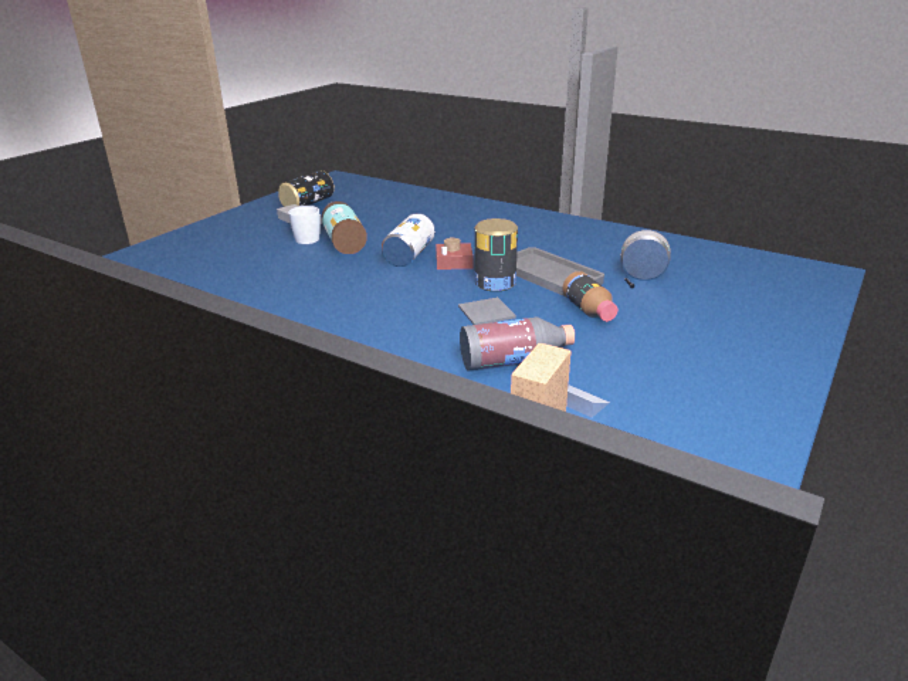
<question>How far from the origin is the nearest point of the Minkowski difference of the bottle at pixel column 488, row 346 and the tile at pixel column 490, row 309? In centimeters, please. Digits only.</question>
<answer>9.0</answer>
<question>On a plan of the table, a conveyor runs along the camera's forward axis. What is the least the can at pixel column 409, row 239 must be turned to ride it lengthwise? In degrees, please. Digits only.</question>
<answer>18</answer>
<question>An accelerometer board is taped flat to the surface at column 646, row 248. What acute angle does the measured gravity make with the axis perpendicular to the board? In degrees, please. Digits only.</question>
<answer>90</answer>
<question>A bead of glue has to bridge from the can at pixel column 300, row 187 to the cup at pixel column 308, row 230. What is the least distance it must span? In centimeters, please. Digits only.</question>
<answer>13.7</answer>
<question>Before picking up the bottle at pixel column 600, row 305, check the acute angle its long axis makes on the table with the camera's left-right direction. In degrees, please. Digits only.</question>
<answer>70</answer>
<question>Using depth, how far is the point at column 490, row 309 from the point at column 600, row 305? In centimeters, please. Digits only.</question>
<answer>18.0</answer>
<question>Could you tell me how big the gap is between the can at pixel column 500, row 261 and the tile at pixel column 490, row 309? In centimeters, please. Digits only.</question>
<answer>2.8</answer>
